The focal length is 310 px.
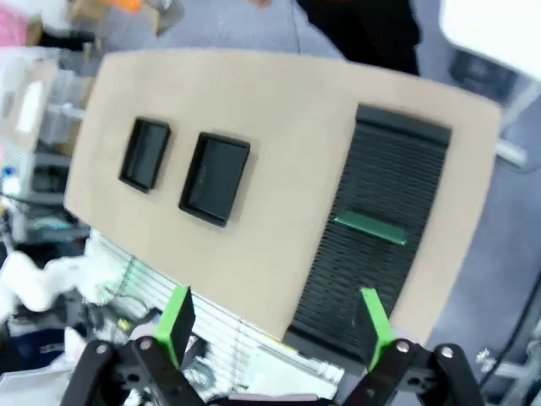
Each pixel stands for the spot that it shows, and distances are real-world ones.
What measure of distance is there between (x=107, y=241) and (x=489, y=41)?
51.63 inches

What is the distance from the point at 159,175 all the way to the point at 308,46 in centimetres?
118.6

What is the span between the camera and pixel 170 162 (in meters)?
0.74

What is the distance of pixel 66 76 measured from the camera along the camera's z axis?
1690 millimetres

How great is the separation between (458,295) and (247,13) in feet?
6.57

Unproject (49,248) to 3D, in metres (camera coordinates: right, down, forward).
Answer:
(-2.036, 0.341, 2.268)

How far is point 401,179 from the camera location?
50.5cm

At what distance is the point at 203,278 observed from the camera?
69.9 cm

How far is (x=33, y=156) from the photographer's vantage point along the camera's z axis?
1474mm

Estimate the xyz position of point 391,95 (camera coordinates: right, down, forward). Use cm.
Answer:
(23.8, -22.6, 52.9)

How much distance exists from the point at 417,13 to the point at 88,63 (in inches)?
111.49

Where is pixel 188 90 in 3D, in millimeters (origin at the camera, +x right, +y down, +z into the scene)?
(-211, -311, 723)

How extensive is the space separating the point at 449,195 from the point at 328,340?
14.15 inches

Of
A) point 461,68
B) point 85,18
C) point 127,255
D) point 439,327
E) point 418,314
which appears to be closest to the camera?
point 418,314

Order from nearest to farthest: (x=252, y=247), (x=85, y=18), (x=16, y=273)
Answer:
(x=252, y=247) → (x=16, y=273) → (x=85, y=18)

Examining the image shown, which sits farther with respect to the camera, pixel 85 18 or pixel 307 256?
pixel 85 18

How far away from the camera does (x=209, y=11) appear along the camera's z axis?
5.730 ft

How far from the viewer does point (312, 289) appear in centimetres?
57.1

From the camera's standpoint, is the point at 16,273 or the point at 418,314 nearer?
the point at 418,314

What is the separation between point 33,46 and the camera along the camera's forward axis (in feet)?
5.71

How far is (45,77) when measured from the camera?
1377mm

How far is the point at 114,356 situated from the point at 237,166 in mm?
598

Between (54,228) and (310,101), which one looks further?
(54,228)
